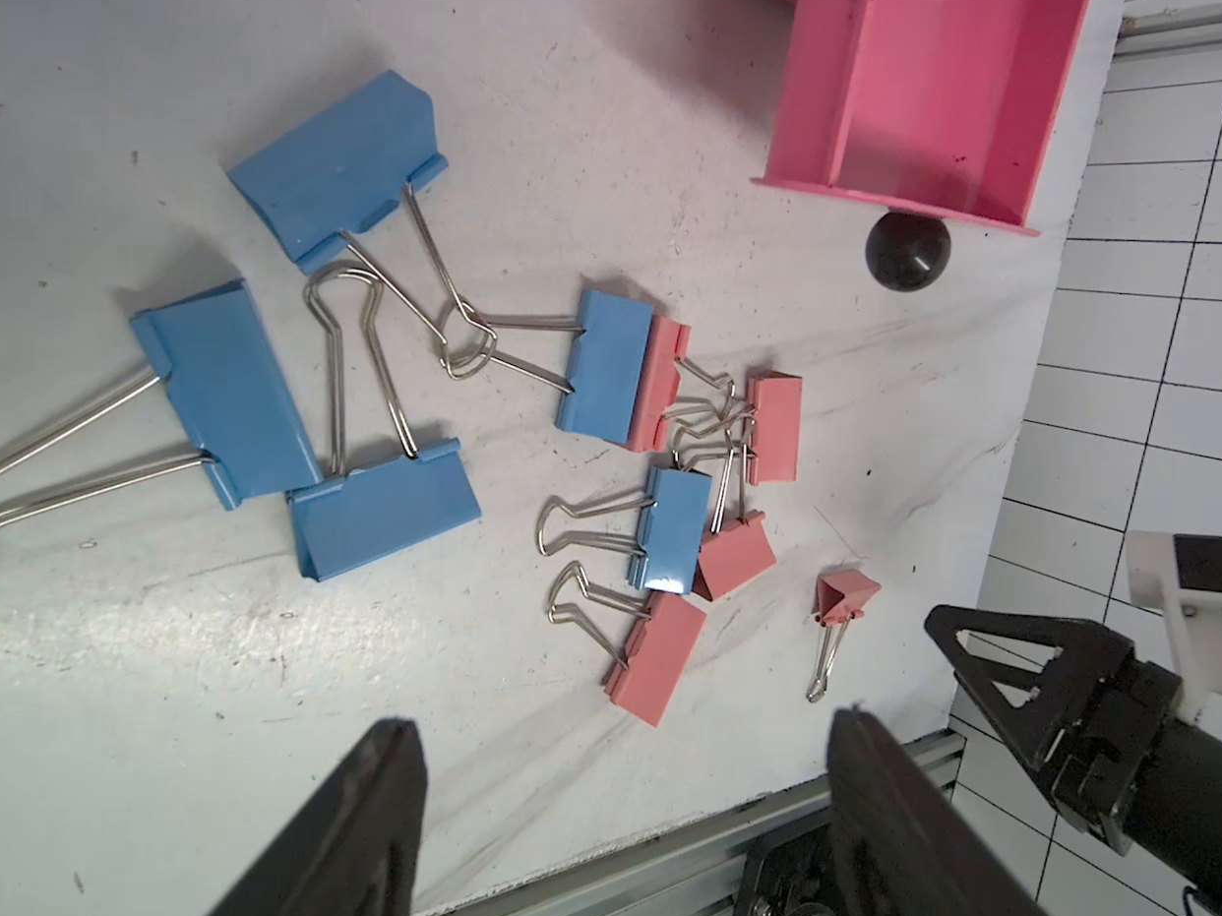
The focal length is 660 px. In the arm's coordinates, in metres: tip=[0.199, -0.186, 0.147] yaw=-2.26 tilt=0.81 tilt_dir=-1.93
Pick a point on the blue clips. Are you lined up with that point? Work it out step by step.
Blue clips: at (234, 394)
Spot straight below the gripper: (297, 495)
Error right in the image ~ -0.011 m
Error up in the image ~ 0.027 m
Image right, in the arm's axes = (cos(yaw), sin(yaw)) = (cos(-2.26), sin(-2.26)) = (-0.636, -0.772)
Image up, in the arm's axes = (-sin(yaw), cos(yaw)) = (0.772, -0.636)
Move = error right * image right + error up * image up = -0.011 * (-0.636, -0.772) + 0.027 * (0.772, -0.636) = (0.028, -0.009) m
Goal = tip + move = (0.199, -0.186) + (0.028, -0.009) = (0.227, -0.195) m
Length of the move = sqrt(0.028**2 + (-0.009)**2) = 0.029 m
Lined up (within 0.02 m)? 0.029 >= 0.02, so no
